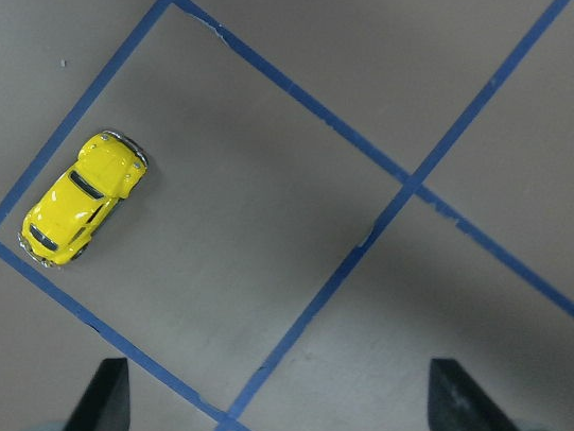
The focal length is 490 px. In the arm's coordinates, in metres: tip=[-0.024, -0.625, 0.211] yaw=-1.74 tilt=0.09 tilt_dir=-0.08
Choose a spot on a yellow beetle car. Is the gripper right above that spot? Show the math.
Yellow beetle car: at (58, 227)
Where the gripper would land: (258, 258)
Error right in the picture ≈ -0.141 m
Error up in the picture ≈ 0.031 m
Picture right, in the arm's axes = (cos(yaw), sin(yaw)) = (cos(-1.74), sin(-1.74)) = (-0.168, -0.986)
Picture up, in the arm's axes = (-sin(yaw), cos(yaw)) = (0.986, -0.168)
Move = error right × picture right + error up × picture up = -0.141 × (-0.168, -0.986) + 0.031 × (0.986, -0.168) = (0.054, 0.134) m
Target = tip + move = (-0.024, -0.625) + (0.054, 0.134) = (0.030, -0.491) m
Length of the move = √(0.054² + 0.134²) = 0.144 m
Lined up (within 0.02 m)? 0.144 ≥ 0.02, so no
